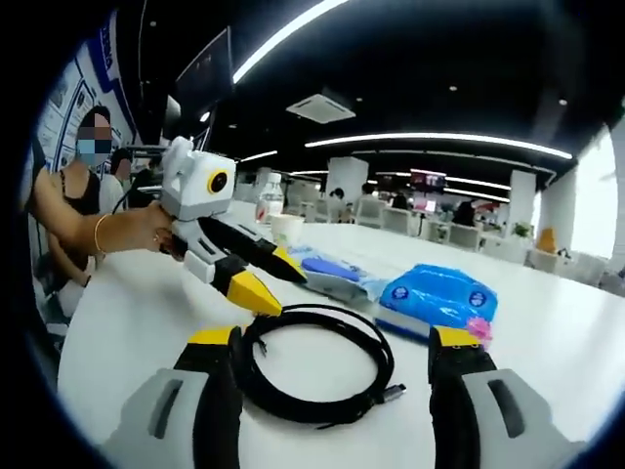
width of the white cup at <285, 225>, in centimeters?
6.1
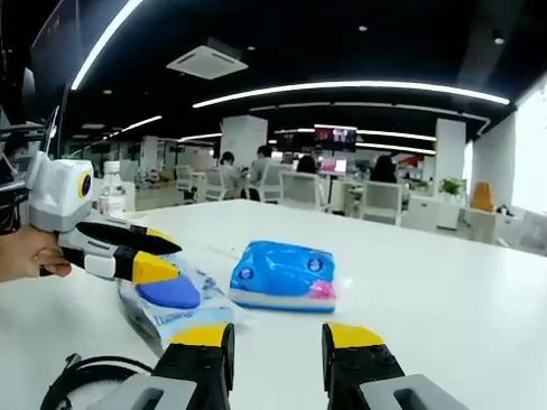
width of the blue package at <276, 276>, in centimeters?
8.4
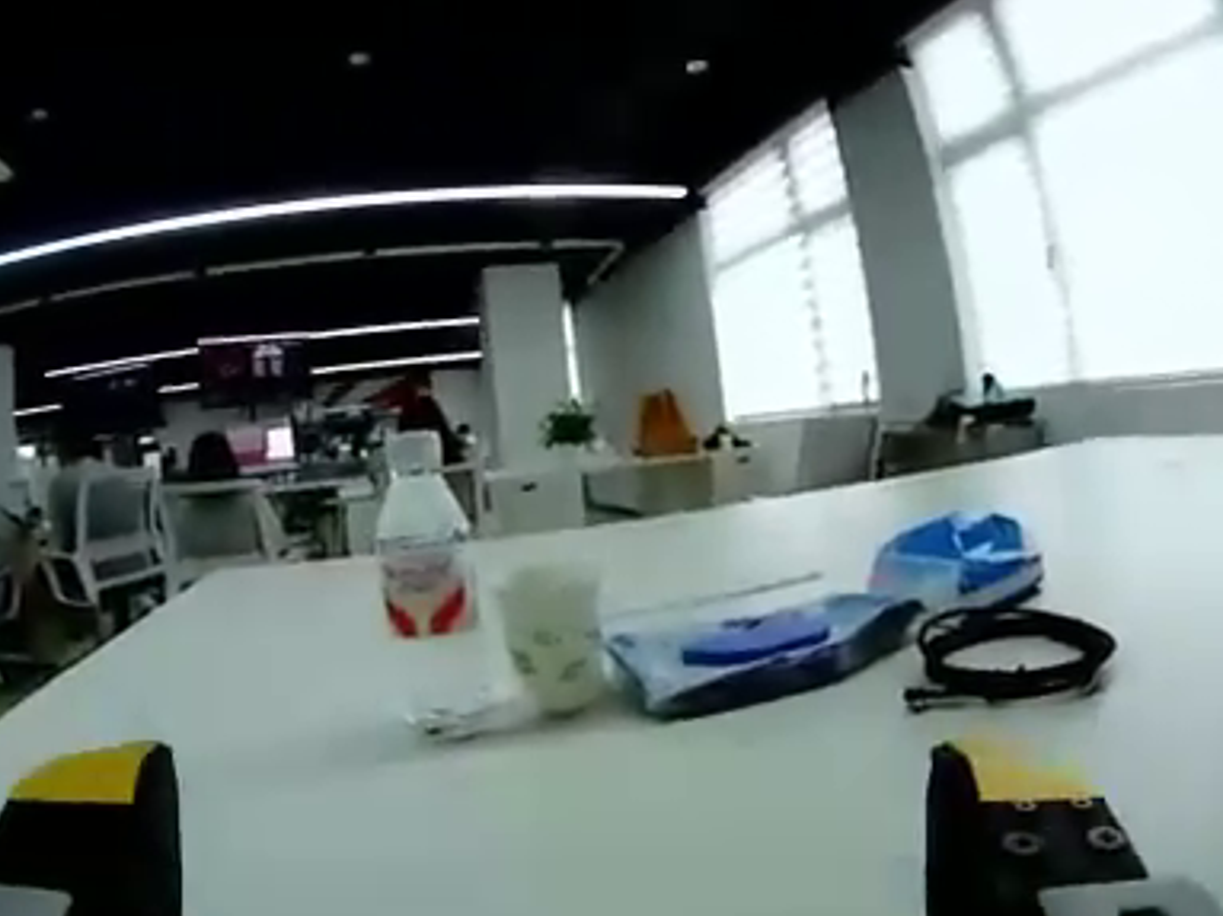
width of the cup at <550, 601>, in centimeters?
5.6
